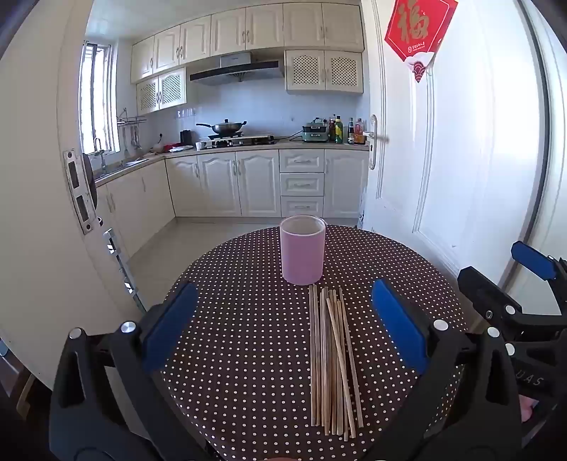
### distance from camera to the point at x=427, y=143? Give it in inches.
Approximately 20.2 in

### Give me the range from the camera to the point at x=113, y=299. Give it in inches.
Approximately 11.7 in

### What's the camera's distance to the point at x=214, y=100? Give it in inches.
Approximately 84.0 in

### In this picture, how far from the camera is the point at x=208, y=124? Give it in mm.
Approximately 2149 mm

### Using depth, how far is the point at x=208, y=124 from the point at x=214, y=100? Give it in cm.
Approximately 31.3 cm

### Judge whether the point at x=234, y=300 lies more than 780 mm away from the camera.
No

